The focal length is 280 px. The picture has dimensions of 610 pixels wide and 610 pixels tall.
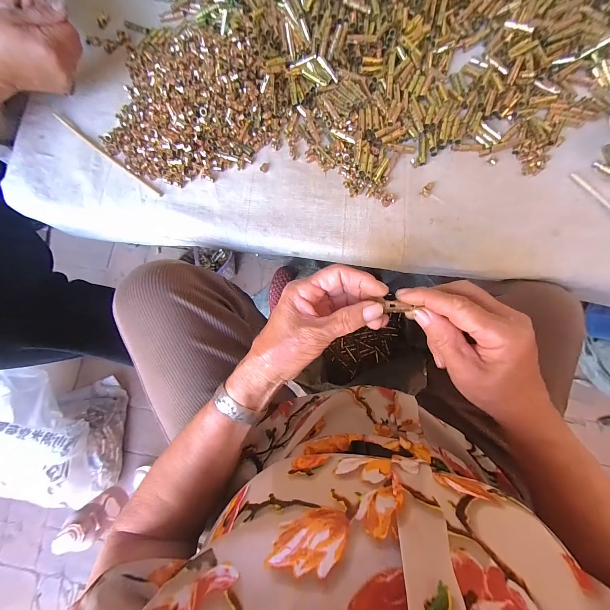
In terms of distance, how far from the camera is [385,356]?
618 millimetres

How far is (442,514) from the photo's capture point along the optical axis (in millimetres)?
167

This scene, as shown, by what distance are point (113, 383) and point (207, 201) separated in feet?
2.124

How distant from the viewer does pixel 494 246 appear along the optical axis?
1.138 ft

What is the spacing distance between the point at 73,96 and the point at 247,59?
0.281m

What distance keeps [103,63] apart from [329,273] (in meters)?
0.520

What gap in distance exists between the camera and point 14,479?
2.396 feet

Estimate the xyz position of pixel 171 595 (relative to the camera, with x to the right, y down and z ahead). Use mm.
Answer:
(-70, 152, 145)

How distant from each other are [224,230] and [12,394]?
0.713 metres

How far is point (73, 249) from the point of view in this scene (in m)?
0.812

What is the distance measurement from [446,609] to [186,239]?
1.379 feet

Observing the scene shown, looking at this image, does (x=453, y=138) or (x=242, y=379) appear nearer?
(x=242, y=379)

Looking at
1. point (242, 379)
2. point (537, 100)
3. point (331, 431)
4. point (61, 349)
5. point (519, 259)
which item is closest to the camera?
point (242, 379)

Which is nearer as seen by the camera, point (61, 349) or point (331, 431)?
point (331, 431)

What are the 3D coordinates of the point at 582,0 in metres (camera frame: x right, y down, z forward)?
(0.373, -0.409, 0.374)

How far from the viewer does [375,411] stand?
33.3cm

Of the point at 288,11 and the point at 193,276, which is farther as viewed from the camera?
the point at 288,11

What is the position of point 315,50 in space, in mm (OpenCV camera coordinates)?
(15, -360, 393)

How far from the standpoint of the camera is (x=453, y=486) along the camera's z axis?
0.195 m

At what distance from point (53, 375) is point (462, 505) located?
3.083 ft

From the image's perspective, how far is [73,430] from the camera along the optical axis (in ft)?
2.083

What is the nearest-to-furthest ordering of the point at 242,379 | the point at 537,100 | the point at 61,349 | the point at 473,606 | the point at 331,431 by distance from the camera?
the point at 473,606 < the point at 242,379 < the point at 331,431 < the point at 537,100 < the point at 61,349

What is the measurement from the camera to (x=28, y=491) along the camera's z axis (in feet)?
2.474
